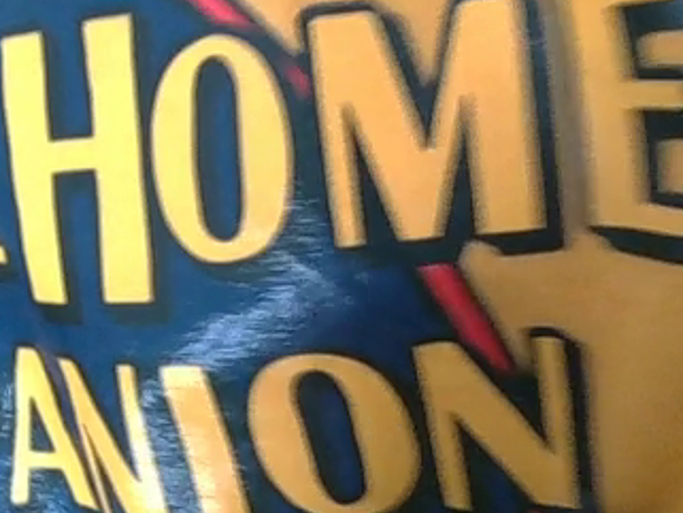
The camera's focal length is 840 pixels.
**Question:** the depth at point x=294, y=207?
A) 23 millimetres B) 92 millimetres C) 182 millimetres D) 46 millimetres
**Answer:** B) 92 millimetres

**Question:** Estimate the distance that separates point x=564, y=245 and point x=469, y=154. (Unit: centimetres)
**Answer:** 1.4 centimetres

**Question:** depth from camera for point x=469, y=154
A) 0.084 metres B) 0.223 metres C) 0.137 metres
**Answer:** A) 0.084 metres

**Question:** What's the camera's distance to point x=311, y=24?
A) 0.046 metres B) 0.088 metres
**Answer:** B) 0.088 metres

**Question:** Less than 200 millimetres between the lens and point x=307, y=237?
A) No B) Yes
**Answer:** B) Yes

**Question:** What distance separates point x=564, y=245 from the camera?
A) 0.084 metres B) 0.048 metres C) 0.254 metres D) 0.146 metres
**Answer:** A) 0.084 metres

